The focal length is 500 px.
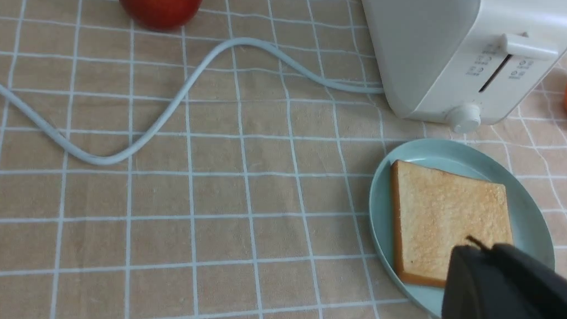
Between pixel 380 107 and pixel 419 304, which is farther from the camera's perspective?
pixel 380 107

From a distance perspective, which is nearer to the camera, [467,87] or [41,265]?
[41,265]

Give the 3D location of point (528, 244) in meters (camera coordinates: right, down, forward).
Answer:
(0.229, 0.080, 0.468)

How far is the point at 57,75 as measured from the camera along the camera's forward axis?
16.88 inches

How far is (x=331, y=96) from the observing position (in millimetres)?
511

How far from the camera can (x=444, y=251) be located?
1.379 feet

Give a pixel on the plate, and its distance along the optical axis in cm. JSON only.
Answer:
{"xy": [531, 214], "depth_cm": 48.0}

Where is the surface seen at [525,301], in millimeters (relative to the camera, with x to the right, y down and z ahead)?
(45, 26, 92)

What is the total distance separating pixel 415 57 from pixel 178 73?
0.719 ft

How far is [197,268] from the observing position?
0.386m

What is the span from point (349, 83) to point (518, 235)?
0.722 feet

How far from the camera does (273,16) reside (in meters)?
0.537

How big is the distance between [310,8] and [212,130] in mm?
202

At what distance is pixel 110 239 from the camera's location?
1.231ft

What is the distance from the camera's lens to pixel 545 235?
0.468 metres

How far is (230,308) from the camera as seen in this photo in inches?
14.90

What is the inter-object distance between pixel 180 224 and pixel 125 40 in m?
0.189
